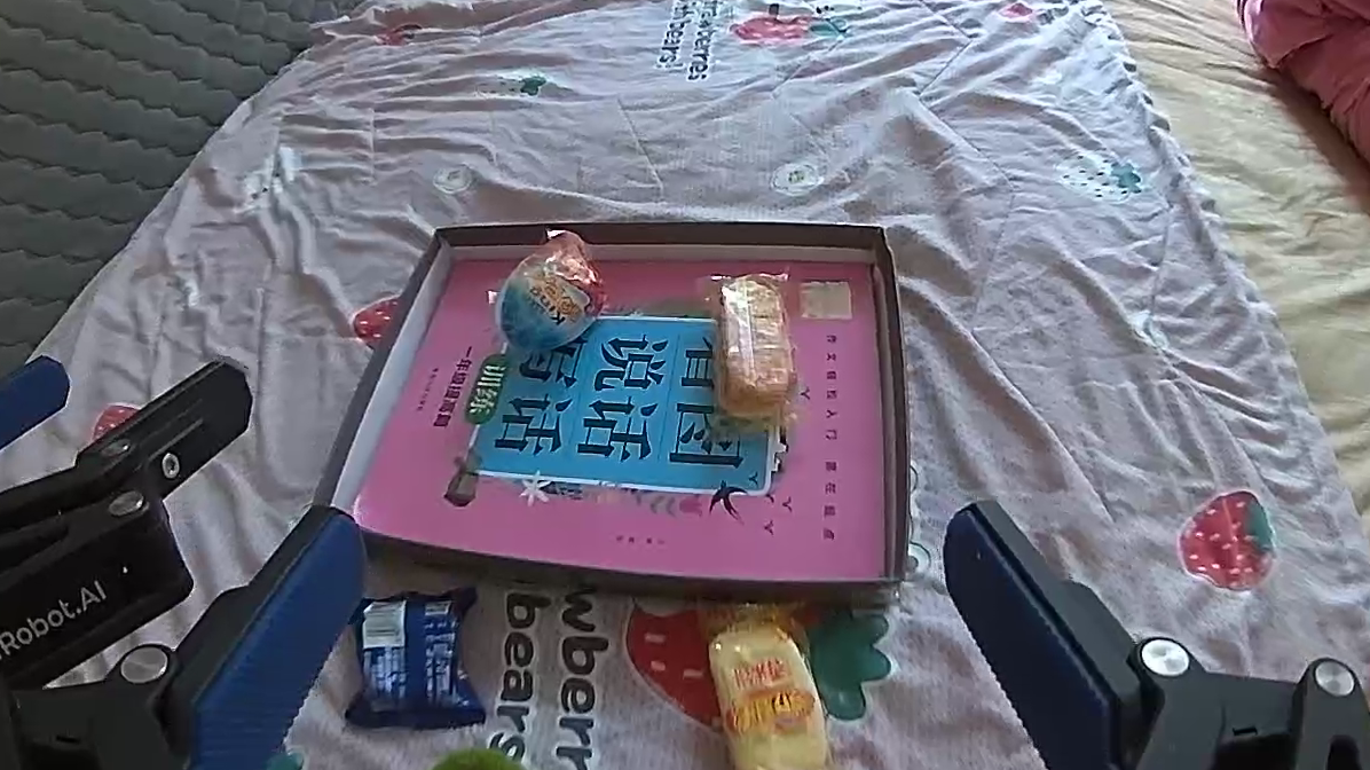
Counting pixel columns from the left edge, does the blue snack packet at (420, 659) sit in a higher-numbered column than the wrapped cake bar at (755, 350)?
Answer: No
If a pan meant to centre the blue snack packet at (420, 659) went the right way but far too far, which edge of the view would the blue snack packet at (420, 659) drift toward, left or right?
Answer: Right
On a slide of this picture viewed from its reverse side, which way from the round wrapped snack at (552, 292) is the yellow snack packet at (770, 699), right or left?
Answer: Left
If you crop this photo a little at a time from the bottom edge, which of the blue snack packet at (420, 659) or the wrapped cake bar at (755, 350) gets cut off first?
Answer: The blue snack packet
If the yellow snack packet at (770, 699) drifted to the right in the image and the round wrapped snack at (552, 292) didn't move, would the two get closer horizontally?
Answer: No
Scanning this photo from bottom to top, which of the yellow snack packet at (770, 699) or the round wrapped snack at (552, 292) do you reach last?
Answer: The round wrapped snack
